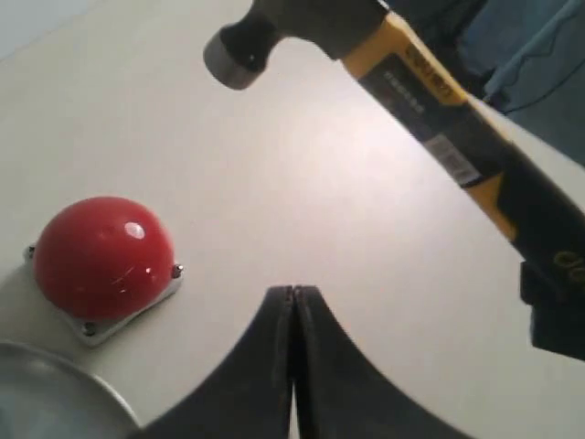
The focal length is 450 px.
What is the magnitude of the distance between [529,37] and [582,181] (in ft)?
4.710

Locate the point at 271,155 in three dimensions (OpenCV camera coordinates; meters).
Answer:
(-0.021, -0.045, 0.467)

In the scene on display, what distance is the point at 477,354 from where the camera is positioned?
43.2cm

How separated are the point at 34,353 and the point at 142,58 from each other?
0.989 feet

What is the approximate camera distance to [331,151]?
499mm

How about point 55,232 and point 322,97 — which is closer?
point 55,232

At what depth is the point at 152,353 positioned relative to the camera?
1.097ft

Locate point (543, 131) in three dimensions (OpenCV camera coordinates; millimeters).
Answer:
(1110, -295, 1997)

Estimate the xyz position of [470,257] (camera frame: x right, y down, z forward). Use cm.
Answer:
(19.4, 6.4, 49.1)

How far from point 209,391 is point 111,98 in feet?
1.372

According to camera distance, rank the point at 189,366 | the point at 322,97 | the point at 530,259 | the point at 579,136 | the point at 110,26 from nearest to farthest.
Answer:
the point at 530,259, the point at 189,366, the point at 110,26, the point at 322,97, the point at 579,136

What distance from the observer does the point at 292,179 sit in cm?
46.1

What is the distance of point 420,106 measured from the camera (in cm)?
16.1

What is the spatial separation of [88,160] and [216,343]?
19.3 centimetres

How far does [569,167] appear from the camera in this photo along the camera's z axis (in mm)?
636

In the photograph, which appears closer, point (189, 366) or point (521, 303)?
point (189, 366)

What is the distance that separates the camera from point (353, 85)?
56.8cm

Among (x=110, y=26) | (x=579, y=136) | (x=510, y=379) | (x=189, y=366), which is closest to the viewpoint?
(x=189, y=366)

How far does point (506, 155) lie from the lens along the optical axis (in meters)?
0.163

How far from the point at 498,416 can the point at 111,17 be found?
1.798 ft

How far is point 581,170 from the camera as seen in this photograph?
642 millimetres

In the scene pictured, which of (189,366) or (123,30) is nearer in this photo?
(189,366)

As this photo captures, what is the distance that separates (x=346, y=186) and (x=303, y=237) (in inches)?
3.37
